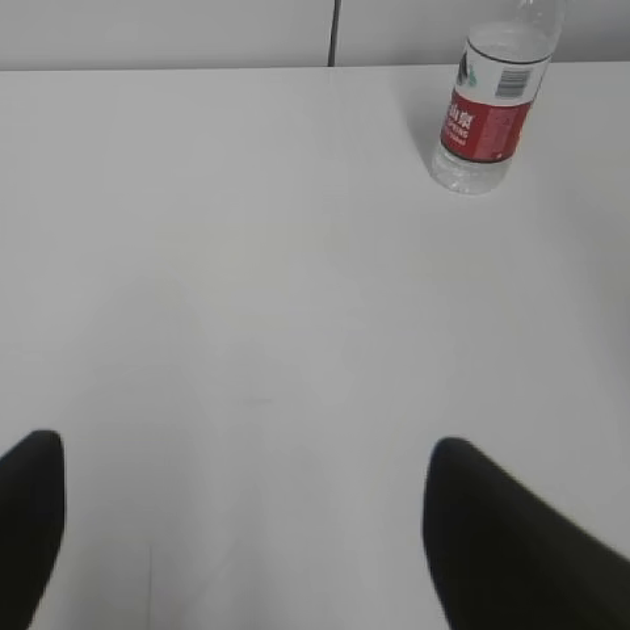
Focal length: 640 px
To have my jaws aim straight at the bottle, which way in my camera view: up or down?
up

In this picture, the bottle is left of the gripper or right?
right

